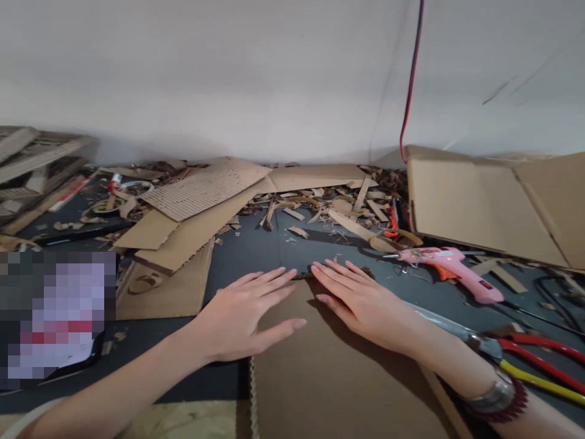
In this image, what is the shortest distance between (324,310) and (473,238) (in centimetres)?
30.9

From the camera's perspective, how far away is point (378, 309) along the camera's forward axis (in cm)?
21.2

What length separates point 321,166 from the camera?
542 mm

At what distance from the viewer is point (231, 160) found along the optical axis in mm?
479

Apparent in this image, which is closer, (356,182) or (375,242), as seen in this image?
(375,242)

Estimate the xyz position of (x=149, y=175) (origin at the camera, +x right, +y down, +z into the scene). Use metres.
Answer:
(-0.353, -0.145, 0.439)

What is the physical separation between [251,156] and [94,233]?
0.403 meters

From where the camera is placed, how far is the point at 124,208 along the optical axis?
0.335 meters

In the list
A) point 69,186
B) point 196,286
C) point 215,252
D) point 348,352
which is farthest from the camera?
point 69,186

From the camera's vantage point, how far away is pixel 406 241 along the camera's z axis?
37.0 centimetres

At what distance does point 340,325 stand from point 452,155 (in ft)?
1.851

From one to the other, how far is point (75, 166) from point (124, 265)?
0.399 meters

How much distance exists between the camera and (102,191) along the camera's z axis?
39.7 cm

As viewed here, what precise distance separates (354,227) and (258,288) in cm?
20.2

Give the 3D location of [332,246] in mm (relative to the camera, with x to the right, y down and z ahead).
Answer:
(68, 62, 343)

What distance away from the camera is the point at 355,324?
21.9 centimetres

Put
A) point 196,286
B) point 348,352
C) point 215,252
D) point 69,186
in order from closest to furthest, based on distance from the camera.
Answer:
point 348,352
point 196,286
point 215,252
point 69,186

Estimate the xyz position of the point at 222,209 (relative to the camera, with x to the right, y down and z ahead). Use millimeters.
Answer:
(-133, -26, 352)

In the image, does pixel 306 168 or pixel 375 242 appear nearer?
pixel 375 242

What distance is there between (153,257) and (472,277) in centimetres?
46.3

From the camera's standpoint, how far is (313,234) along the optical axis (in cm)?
36.2

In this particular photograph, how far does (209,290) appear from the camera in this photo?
10.36 inches
